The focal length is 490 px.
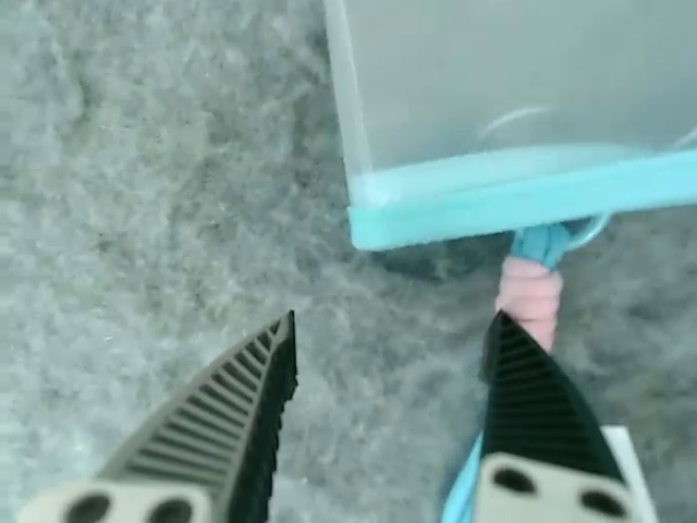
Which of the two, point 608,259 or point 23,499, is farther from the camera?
point 23,499

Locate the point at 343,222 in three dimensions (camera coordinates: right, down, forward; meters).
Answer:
(-0.001, -0.012, 0.144)

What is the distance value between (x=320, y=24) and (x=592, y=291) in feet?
0.340

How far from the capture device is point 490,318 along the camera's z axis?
0.457ft

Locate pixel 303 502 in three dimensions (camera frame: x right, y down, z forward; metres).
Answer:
(-0.014, 0.078, 0.161)

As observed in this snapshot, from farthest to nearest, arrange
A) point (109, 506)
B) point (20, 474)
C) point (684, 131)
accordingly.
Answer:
point (20, 474) > point (684, 131) > point (109, 506)

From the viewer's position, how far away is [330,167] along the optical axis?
142 millimetres

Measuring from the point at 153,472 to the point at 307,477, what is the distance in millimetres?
92

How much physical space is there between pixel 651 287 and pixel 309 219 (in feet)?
0.309

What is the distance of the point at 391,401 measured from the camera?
0.493 feet

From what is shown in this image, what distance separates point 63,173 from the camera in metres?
0.160

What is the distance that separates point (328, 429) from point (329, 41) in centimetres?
11.5

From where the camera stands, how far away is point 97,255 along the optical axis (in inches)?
6.38

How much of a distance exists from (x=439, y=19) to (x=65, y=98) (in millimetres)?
117

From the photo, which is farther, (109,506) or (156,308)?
(156,308)

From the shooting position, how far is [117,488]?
7.4 centimetres

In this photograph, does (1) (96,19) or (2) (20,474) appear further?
(2) (20,474)

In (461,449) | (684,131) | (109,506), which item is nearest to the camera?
(109,506)

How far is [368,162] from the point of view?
139 mm

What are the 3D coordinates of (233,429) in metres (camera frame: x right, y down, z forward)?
(-0.020, 0.030, 0.088)

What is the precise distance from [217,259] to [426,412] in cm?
7.9

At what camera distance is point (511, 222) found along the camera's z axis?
0.356 ft

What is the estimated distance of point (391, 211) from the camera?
11.4 cm
